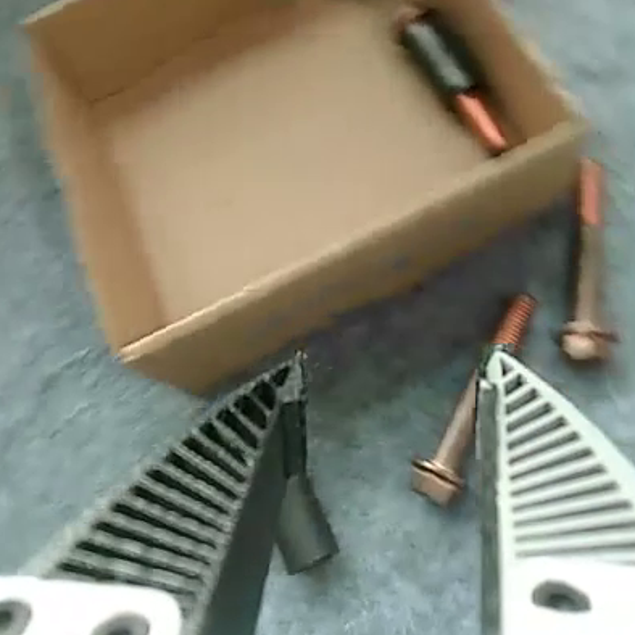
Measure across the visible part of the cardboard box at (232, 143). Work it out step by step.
Real size ≈ 15.6 cm
Endpoints: (72, 225), (496, 10)
Size in the image = sqrt((496 - 72)^2 + (225 - 10)^2) = 475 px
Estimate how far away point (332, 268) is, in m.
0.218
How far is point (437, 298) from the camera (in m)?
0.255
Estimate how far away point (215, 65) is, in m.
0.310
